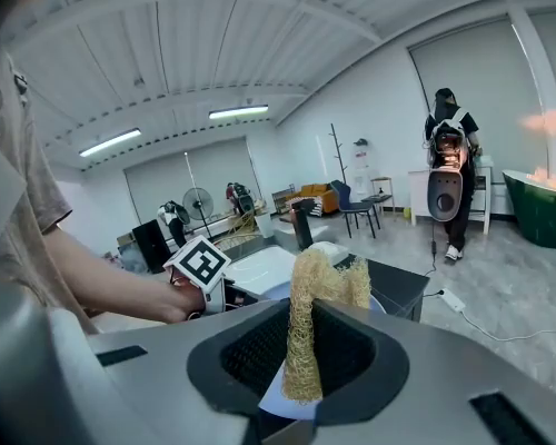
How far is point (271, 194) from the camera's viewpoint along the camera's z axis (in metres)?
4.832

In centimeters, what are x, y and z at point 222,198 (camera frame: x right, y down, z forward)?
(-150.1, -64.0, 450.2)

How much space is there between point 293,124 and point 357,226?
3.166 m

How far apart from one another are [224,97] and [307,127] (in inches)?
77.63

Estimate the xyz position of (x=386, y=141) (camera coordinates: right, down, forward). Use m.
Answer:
(1.706, -1.308, 2.176)

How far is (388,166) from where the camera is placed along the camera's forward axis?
2.287 metres

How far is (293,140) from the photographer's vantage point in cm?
414.8

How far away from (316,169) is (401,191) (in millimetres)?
2062

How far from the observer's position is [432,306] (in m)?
0.779

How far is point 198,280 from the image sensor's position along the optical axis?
22.1 cm

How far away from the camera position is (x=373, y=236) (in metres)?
1.964

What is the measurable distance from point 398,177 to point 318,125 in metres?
2.064

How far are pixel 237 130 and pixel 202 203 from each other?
6.990ft

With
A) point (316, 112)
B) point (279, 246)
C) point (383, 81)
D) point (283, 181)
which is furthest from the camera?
point (283, 181)

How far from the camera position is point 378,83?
6.198 feet

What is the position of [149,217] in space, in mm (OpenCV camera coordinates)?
(-3266, -108, 3822)

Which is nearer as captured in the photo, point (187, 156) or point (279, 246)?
point (279, 246)

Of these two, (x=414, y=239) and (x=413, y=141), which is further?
(x=413, y=141)

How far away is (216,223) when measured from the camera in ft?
14.108

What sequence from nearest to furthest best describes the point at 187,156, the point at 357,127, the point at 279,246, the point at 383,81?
the point at 279,246 < the point at 383,81 < the point at 357,127 < the point at 187,156

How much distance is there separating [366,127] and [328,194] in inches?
56.36

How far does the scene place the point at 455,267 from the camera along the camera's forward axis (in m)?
0.920

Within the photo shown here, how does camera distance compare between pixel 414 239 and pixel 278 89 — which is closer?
pixel 414 239
